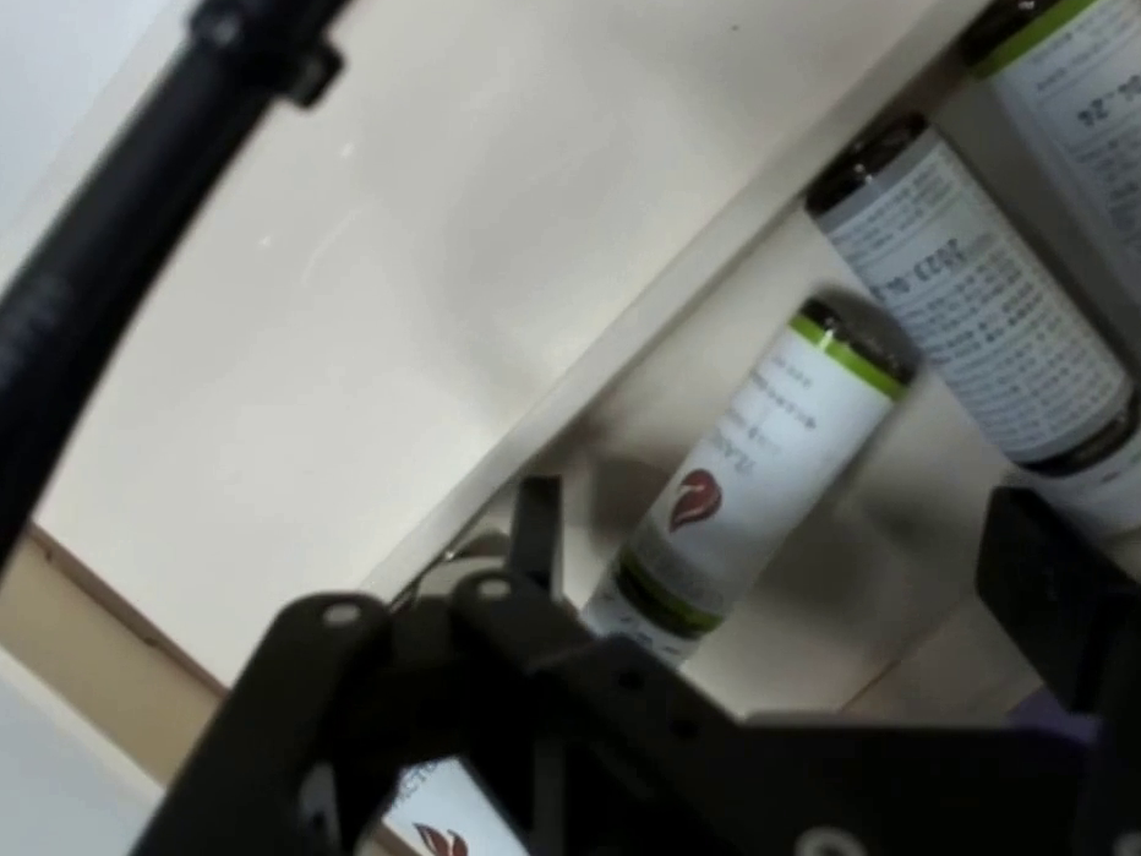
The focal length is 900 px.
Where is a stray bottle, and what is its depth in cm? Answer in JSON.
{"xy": [828, 382], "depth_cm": 15.4}
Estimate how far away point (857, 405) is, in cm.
15.5
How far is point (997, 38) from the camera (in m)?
0.139
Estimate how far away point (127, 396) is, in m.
0.185
